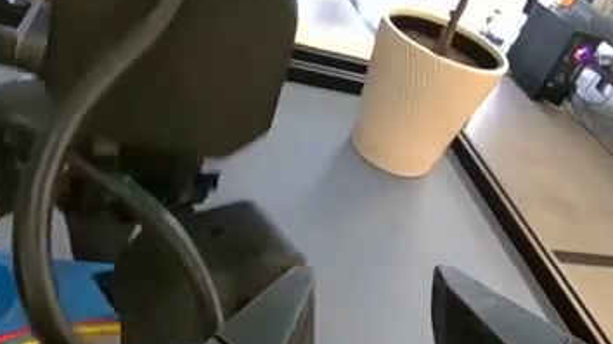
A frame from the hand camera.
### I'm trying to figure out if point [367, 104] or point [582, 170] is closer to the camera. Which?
point [367, 104]

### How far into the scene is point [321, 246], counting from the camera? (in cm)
46.6

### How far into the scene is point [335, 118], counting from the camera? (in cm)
67.7

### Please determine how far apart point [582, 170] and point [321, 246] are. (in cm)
379.9

